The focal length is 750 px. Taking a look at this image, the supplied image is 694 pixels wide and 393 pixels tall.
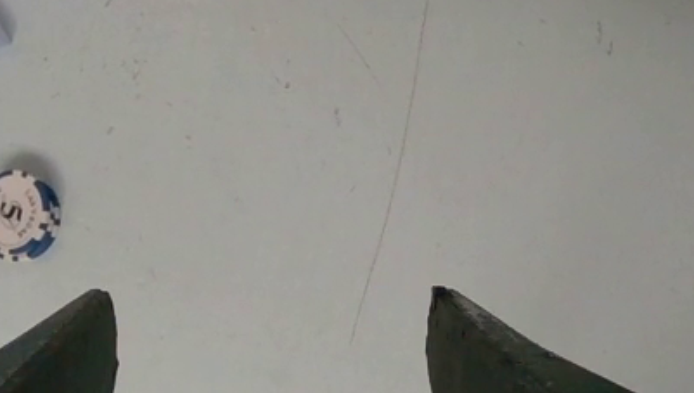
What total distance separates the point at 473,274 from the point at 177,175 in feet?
0.44

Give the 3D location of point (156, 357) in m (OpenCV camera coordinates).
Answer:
(-0.085, 0.071, 0.321)

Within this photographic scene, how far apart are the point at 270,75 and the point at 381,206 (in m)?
0.08

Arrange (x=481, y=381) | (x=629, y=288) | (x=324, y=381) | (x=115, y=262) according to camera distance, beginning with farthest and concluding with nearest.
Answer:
(x=115, y=262), (x=324, y=381), (x=629, y=288), (x=481, y=381)

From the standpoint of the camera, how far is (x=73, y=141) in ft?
1.12

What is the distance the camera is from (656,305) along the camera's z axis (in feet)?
0.92

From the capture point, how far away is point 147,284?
32.6 centimetres

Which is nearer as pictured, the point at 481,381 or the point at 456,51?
the point at 481,381

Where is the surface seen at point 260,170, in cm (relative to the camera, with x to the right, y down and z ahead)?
(-3.8, -1.1, 32.0)

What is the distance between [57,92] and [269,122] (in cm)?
11.0

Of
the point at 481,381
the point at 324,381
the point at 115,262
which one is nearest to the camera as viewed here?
the point at 481,381

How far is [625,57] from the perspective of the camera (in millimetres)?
292

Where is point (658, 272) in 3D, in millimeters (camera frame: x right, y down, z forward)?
(112, 28, 281)

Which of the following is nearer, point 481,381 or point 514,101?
point 481,381

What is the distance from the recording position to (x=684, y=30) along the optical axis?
28.9cm

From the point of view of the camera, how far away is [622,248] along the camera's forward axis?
0.933ft

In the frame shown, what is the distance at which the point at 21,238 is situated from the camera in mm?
333

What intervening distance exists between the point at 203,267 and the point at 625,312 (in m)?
0.17

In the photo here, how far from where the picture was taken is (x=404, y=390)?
296 mm

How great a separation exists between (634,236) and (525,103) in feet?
0.21

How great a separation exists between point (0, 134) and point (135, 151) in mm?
76

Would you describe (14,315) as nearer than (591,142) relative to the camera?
No

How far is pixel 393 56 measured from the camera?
31.3cm
